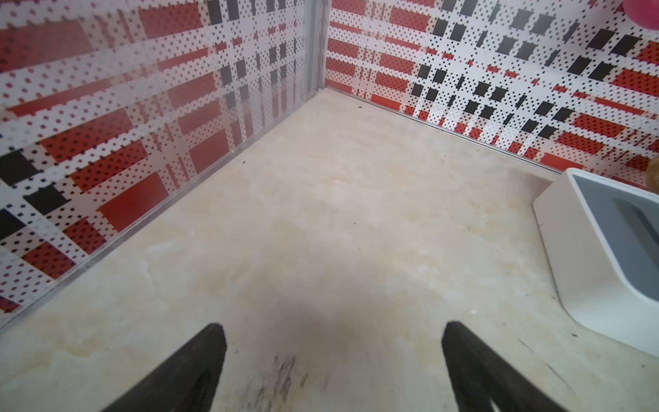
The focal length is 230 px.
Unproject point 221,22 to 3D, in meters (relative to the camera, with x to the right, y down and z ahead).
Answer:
(-0.139, -0.211, 0.287)

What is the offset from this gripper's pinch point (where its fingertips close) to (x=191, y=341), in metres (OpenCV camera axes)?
(-0.050, -0.005, -0.014)

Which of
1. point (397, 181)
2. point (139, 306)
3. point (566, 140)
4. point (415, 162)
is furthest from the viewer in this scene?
point (566, 140)

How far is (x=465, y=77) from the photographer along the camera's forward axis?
429mm

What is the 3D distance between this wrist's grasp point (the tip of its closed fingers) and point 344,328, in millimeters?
110

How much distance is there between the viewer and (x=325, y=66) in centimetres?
51.1

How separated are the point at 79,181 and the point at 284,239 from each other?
0.194 meters

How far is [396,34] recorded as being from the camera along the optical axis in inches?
16.81

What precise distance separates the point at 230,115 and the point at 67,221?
22.2 cm

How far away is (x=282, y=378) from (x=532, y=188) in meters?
0.422

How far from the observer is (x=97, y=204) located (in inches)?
9.29

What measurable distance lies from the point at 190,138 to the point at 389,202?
10.89 inches

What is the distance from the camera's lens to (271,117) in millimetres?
459

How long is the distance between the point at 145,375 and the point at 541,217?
1.436ft

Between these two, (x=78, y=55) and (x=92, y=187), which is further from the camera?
(x=92, y=187)

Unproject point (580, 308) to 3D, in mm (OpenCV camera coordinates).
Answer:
(236, 93, 220)

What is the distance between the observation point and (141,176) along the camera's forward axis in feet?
0.878

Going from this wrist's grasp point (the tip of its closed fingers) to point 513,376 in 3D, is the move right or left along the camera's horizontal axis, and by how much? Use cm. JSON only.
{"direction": "right", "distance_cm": 4.9}

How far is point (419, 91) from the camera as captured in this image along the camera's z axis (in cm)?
47.2

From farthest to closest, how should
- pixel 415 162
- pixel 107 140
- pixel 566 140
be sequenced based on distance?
pixel 566 140, pixel 415 162, pixel 107 140

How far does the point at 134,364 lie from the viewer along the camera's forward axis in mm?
160

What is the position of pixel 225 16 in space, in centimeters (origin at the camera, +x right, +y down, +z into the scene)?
(-13.5, -21.9, 28.9)

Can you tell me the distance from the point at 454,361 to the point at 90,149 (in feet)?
1.031

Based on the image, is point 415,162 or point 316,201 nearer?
point 316,201

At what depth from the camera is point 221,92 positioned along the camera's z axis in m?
0.328

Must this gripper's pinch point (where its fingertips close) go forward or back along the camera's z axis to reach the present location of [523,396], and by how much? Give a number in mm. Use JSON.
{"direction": "back", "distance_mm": 39}

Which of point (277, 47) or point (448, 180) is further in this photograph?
point (277, 47)
